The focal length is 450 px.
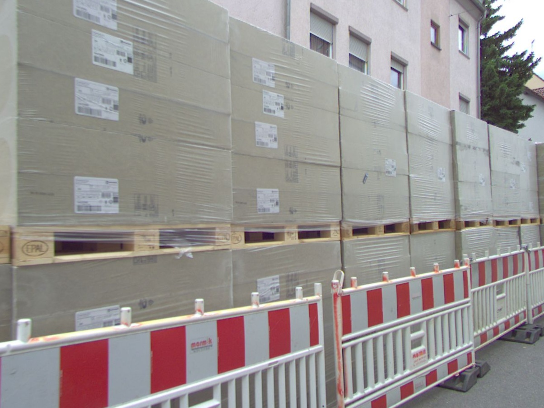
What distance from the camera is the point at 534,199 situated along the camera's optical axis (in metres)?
7.84

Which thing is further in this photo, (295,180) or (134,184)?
(295,180)

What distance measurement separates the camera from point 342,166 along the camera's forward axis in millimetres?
3541

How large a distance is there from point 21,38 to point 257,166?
4.89 feet

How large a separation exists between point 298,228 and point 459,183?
2950 mm

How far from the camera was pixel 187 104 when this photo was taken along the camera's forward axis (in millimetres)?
2326

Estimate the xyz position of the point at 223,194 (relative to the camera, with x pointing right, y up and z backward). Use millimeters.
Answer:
(-277, 54, -2497)

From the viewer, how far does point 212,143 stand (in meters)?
2.47

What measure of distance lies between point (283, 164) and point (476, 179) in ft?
12.0

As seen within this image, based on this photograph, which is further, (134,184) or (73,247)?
(73,247)

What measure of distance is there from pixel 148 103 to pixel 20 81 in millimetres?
606

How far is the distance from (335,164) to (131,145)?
1804 mm

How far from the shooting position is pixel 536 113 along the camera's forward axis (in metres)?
24.1

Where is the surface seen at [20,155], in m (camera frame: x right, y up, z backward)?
(-0.97, 0.18, -1.65)

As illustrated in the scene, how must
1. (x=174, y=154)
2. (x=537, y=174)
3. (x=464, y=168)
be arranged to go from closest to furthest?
(x=174, y=154) → (x=464, y=168) → (x=537, y=174)

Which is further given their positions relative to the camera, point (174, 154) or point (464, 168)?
point (464, 168)

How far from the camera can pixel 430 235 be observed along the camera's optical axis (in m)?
4.74

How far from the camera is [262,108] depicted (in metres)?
2.85

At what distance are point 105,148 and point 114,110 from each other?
216 millimetres

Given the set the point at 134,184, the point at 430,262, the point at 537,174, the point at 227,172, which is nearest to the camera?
the point at 134,184

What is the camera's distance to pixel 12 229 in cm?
165

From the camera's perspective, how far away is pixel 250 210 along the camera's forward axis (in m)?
2.74

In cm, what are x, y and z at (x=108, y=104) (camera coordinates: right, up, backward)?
(-74, 43, -197)
